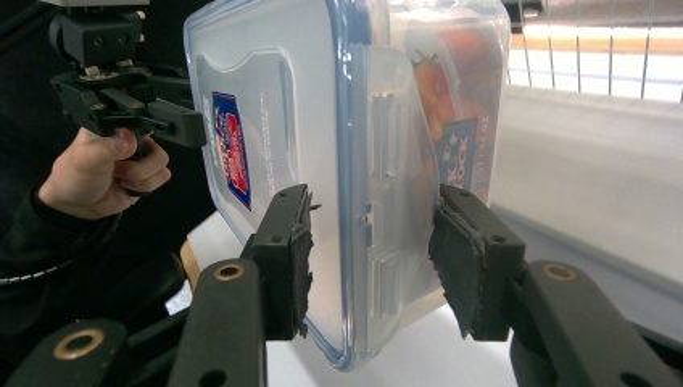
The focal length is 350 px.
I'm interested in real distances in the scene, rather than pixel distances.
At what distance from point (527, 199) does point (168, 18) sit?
1.11 m

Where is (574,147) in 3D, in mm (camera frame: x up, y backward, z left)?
(39, -299, -201)

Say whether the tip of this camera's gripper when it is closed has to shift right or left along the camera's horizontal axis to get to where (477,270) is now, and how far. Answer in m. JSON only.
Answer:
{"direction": "right", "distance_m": 0.020}

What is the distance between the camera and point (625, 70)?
1.100ft

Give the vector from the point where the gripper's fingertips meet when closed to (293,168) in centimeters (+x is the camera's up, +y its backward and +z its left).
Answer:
(1.6, -1.9, 2.6)

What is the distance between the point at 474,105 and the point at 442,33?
0.03 meters

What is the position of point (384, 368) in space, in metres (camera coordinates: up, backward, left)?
(-0.135, -0.268, -0.033)

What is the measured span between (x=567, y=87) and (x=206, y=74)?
34.3 centimetres

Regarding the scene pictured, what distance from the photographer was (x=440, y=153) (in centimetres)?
9.9

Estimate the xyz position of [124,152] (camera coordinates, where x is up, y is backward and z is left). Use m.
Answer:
(0.030, -0.256, 0.159)

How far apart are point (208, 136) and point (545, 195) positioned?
262mm

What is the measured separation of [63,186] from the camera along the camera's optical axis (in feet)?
0.98

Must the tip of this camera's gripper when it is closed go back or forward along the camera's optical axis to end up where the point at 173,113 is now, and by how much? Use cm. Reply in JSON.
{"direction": "forward", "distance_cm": 10.9}

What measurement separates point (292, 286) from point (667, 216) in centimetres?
27.5

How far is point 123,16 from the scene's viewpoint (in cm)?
26.4

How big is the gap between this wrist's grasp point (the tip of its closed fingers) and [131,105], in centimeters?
19.8

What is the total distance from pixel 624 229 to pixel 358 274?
0.24 m

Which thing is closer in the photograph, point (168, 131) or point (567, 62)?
point (168, 131)

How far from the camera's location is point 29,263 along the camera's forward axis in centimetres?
33.7

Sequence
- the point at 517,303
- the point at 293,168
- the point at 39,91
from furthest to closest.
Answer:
the point at 39,91, the point at 293,168, the point at 517,303

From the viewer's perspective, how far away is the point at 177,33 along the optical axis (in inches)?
41.22

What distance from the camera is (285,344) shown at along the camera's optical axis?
0.33 meters

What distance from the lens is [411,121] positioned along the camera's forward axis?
0.283 ft

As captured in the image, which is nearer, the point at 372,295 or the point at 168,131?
the point at 372,295

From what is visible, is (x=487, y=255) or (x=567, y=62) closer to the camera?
(x=487, y=255)

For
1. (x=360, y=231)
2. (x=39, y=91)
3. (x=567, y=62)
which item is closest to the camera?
(x=360, y=231)

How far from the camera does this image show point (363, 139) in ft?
0.27
